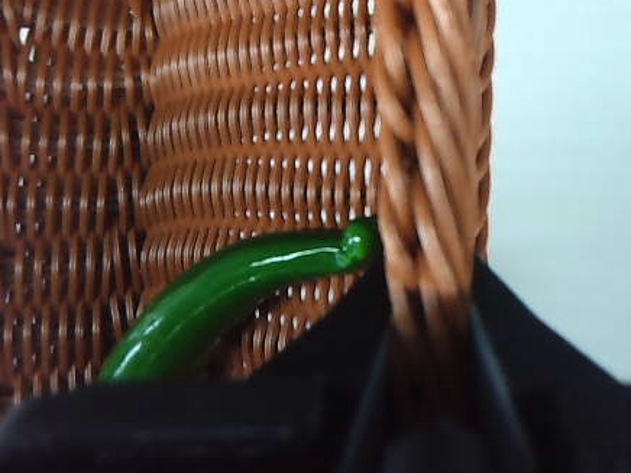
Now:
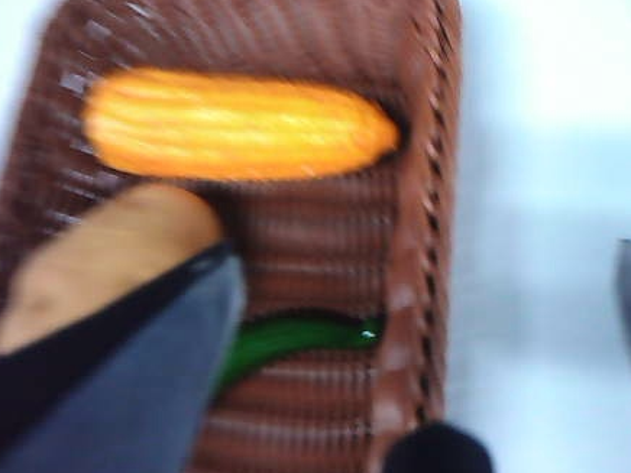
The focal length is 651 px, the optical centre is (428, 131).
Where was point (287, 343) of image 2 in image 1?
on the gripper
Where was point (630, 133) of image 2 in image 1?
out of view
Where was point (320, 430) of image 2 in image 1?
on the gripper
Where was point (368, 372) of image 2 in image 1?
on the gripper
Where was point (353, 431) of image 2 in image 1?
on the gripper
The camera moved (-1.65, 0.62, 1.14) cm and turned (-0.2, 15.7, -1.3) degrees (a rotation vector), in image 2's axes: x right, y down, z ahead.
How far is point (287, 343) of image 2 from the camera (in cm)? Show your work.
Same point in image 1: it moves with the camera, so can't triangulate
Estimated depth ≈ 25.6 cm
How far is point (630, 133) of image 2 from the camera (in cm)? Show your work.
Same point in image 1: out of view, so can't triangulate
Estimated depth ≈ 29.7 cm
